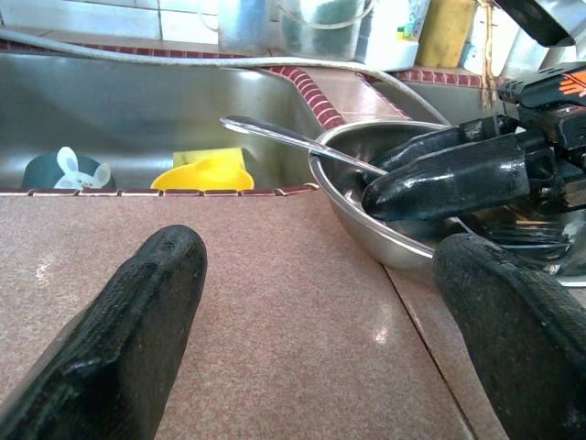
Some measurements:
Tell me if the spot at pixel (x=77, y=42) is beyond 23 in from the camera.
Answer: No.
Please report the distance between the lens and the spot at pixel (x=71, y=244). No need to be exact.
Answer: 6 in.
Can you tell if the spot at pixel (x=370, y=179) is closer to the camera than the spot at pixel (x=40, y=31)?
Answer: Yes.
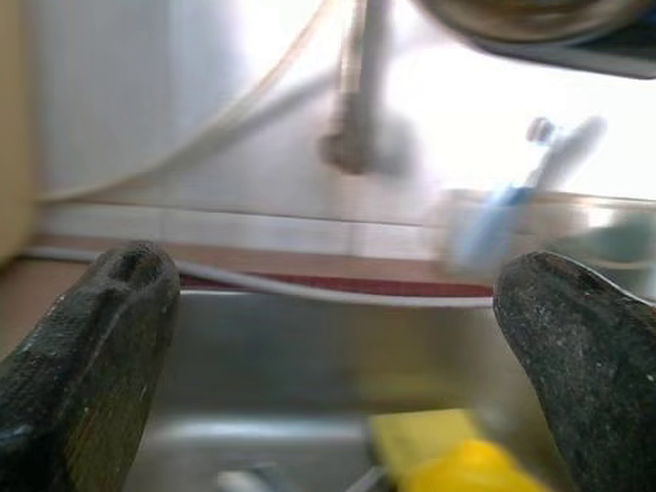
Tell me if the spot at pixel (x=259, y=310) is beyond 30 in from the camera.
Answer: No.
Please report the distance between the lens and the spot at pixel (x=53, y=264). No need to be exact.
Answer: 16 in.
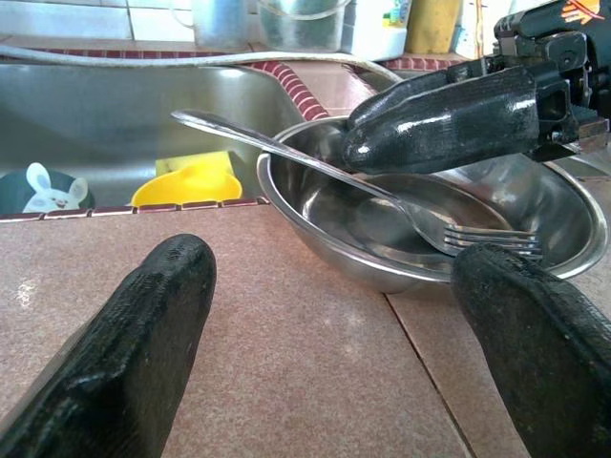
Tell me if the spot at pixel (x=482, y=301) is beyond 2.2 in from the camera.
Answer: Yes.
Please report the distance between the lens and the spot at pixel (x=486, y=276). No need to be exact.
Answer: 3 in.
